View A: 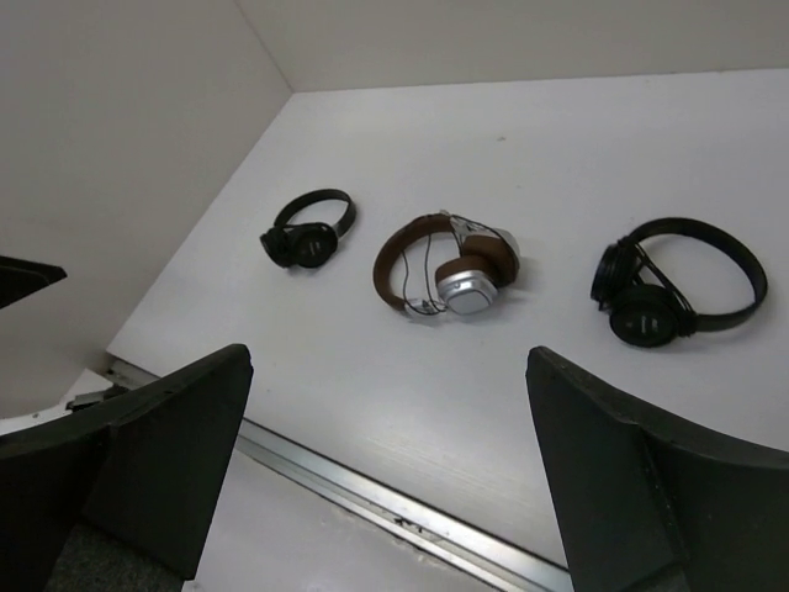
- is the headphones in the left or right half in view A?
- Right.
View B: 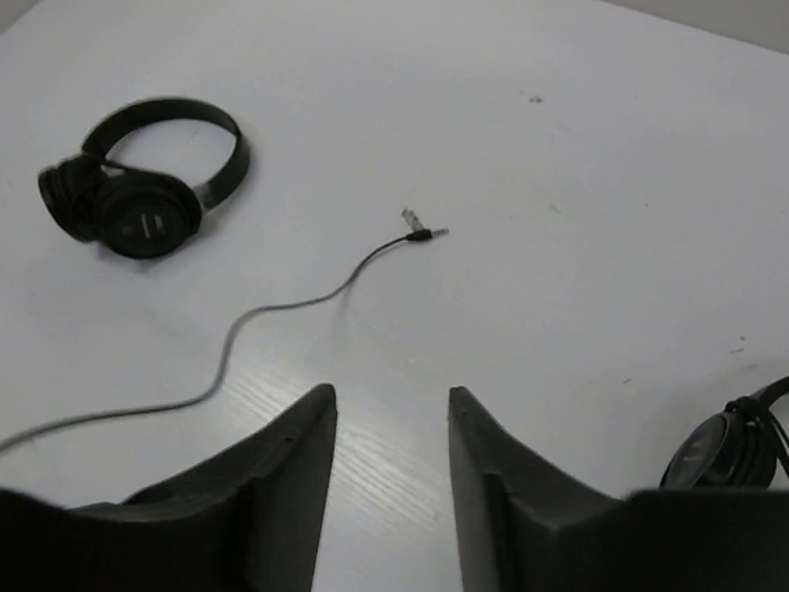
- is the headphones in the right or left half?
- Left.
